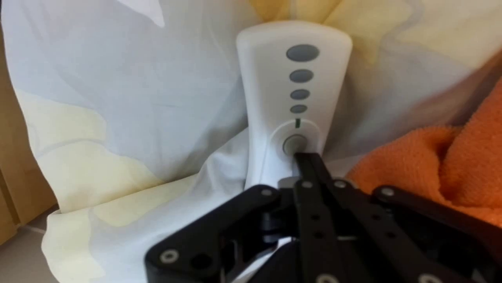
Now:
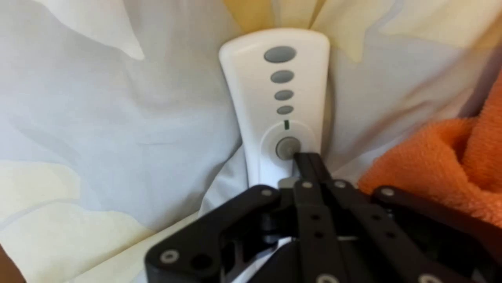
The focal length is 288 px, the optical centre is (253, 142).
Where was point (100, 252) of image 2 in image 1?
[118, 190]
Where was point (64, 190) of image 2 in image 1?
[92, 133]
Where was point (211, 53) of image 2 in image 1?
[225, 34]
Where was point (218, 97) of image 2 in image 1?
[229, 73]
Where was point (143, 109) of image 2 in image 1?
[163, 74]
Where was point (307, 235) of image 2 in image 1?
on the gripper
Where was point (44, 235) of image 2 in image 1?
[74, 167]
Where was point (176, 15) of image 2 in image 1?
out of view
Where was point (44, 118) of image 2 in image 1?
[81, 70]
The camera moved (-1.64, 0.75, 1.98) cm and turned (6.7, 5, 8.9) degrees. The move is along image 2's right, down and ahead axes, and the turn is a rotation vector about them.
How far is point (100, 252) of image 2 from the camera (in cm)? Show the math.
Match in image 1: (118, 190)
Lens distortion: small
Without the rotation = (118, 190) rotated by (-6.7, -5, -8.9) degrees = (94, 253)
Shift in x = 94 - 100 = -6 px, too small to triangulate
Depth by eye ≈ 21.5 cm
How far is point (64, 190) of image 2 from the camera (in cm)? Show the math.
Match in image 1: (92, 133)
Lens distortion: small
Without the rotation = (92, 133) rotated by (-6.7, -5, -8.9) degrees = (59, 196)
Shift in y = 196 - 190 = 6 px, too small to triangulate
Depth by eye ≈ 19.9 cm
